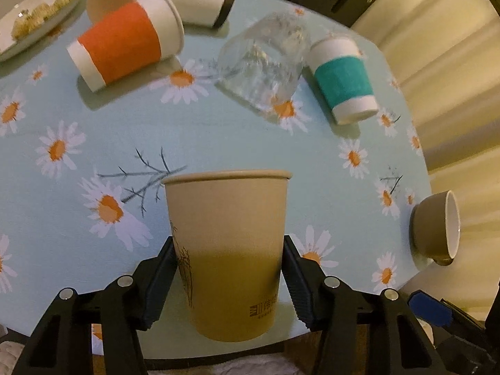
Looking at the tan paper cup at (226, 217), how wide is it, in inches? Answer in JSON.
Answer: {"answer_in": 2.0}
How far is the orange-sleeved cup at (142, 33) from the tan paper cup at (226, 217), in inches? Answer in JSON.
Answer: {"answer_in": 6.2}
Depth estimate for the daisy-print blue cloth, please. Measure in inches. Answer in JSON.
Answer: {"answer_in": 5.2}
